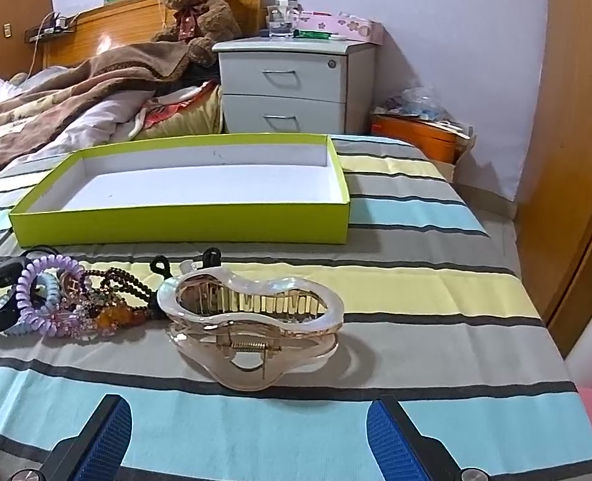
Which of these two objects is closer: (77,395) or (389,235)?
(77,395)

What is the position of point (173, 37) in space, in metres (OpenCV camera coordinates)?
(-0.414, -0.764, 1.215)

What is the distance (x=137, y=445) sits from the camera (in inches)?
5.64

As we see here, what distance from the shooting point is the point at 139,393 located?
16.7cm

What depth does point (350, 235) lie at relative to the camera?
0.292m

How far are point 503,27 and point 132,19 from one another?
1605mm

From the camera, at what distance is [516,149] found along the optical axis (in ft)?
4.202

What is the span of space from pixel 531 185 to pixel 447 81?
480mm

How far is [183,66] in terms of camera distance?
114.8cm

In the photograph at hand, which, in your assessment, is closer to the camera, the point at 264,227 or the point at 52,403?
the point at 52,403

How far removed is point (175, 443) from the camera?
5.76 inches

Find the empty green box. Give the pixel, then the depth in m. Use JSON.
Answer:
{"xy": [181, 224], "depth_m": 0.269}

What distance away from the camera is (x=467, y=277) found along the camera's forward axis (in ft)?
0.830

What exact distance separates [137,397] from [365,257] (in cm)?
17.5

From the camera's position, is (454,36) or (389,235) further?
(454,36)

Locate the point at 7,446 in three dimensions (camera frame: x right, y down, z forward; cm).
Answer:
(-14.1, 9.7, 12.8)

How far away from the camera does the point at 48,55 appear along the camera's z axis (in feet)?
5.841

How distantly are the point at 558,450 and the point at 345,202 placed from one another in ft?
0.688
